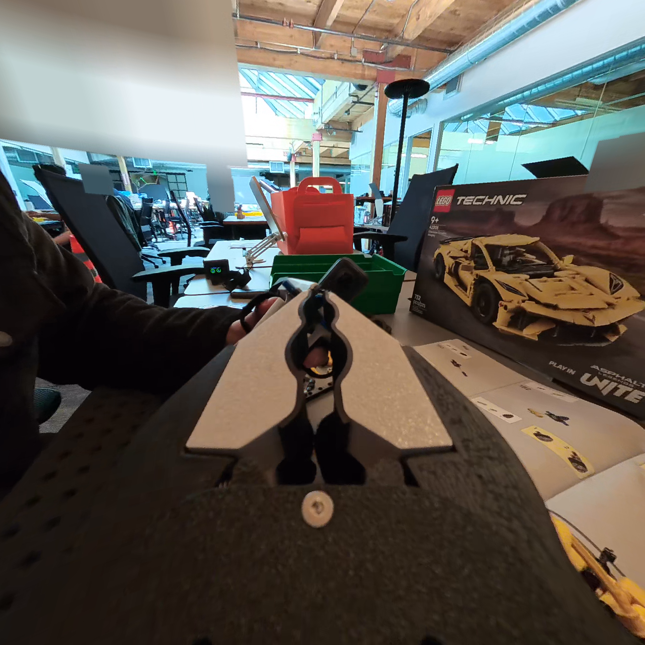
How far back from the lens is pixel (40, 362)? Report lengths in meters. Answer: ~0.32 meters.
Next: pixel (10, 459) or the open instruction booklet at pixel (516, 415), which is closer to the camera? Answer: Pixel (10, 459).
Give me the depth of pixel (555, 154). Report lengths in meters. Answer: ~3.54 meters.
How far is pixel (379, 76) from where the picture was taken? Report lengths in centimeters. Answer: ~449 centimeters.
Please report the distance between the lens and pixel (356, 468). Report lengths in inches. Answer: ~9 inches.
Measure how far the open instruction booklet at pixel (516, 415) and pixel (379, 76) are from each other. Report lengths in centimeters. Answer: ~597 centimeters.
